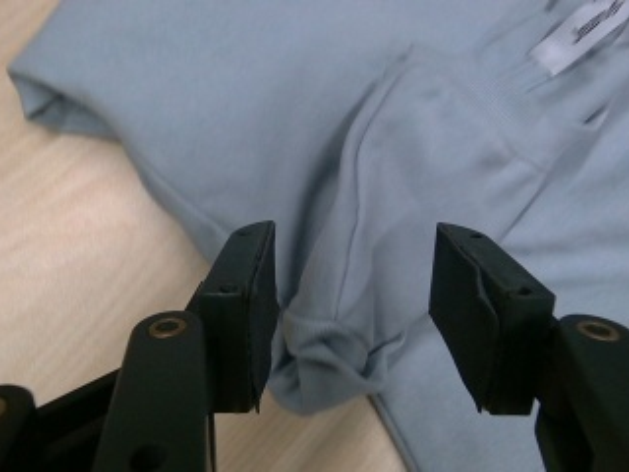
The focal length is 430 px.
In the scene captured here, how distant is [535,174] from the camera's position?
6.26 inches

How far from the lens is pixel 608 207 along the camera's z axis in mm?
162

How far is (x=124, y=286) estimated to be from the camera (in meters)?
0.143

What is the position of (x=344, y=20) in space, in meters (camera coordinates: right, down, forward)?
(0.012, -0.086, 0.171)

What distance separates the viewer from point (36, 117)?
0.506 feet

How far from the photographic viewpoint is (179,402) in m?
0.054

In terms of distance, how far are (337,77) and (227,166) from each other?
56 mm

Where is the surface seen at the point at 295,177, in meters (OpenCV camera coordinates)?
(-0.007, -0.021, 0.152)

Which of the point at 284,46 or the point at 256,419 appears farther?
the point at 284,46

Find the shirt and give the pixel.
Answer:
(335, 345)

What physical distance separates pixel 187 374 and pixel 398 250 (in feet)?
0.325

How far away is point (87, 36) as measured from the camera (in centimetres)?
15.3

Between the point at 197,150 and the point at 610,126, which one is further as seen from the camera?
the point at 610,126

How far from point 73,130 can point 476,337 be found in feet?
0.495

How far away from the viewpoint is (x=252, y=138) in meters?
0.153

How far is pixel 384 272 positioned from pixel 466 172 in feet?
0.164

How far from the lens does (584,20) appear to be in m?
0.177

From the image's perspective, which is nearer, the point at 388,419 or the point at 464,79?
the point at 388,419
